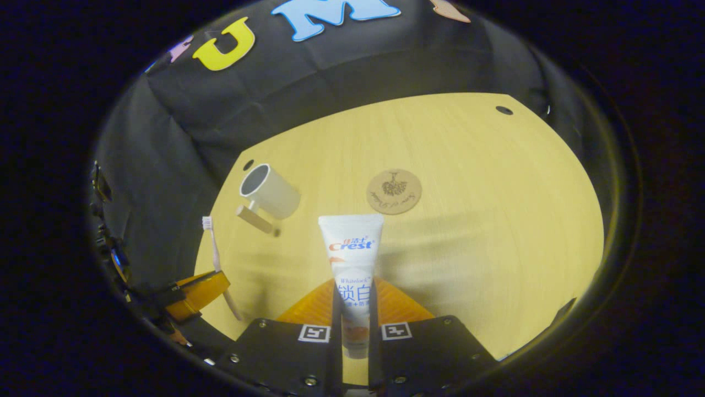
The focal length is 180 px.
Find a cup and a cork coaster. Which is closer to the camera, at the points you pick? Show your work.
Cup: at (267, 191), depth ≈ 27.1 cm
Cork coaster: at (395, 185), depth ≈ 29.9 cm
Depths: 27.1 < 29.9
Closer to the camera: cup
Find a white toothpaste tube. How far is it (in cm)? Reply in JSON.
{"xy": [351, 232], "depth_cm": 11.2}
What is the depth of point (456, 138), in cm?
31.1
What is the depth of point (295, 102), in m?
0.561
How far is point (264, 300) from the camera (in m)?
0.247
